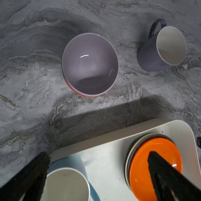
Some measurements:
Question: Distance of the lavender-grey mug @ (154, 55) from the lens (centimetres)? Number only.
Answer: 26.3

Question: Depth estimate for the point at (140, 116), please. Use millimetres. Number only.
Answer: 333

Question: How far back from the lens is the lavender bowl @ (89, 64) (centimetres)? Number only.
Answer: 27.6

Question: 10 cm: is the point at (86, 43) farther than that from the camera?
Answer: yes

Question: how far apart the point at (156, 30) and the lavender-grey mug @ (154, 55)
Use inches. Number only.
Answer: 5.8

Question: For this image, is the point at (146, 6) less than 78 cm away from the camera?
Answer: yes

